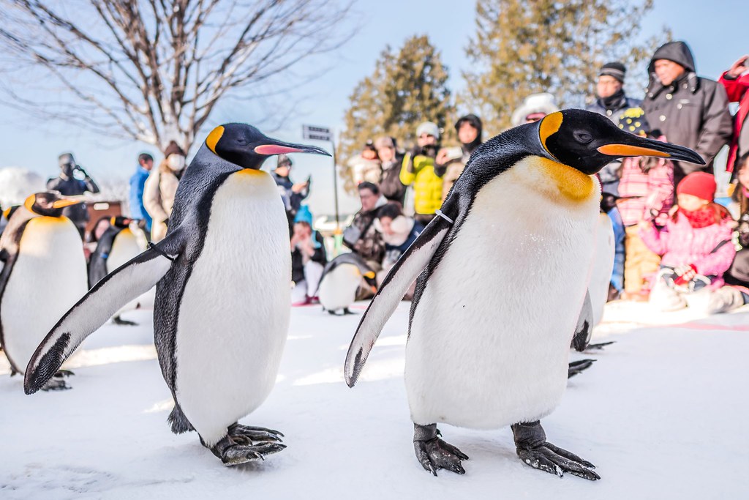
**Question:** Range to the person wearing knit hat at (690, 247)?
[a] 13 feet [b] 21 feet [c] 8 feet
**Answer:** a

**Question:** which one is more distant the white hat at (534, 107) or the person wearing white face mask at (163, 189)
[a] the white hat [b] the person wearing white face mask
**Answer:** b

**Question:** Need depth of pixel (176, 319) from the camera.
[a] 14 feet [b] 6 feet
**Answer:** b

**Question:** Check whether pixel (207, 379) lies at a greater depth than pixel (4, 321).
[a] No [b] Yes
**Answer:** a

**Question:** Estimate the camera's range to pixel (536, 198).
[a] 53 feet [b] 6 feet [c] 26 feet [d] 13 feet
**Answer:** b

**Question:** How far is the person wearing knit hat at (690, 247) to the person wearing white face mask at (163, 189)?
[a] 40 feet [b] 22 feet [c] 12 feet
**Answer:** c

